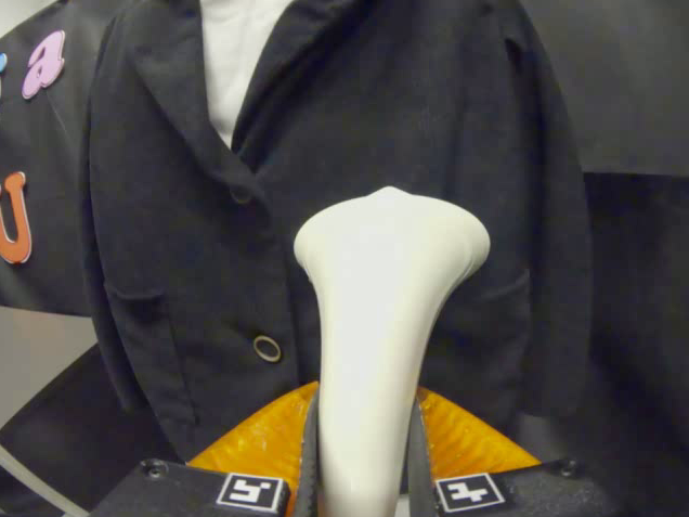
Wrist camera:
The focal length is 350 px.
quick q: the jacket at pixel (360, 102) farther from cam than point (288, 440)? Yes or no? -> Yes.
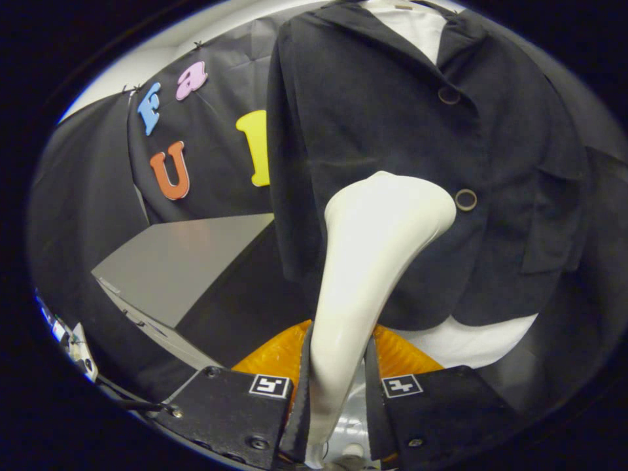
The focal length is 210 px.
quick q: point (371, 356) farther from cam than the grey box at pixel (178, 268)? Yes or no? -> No.
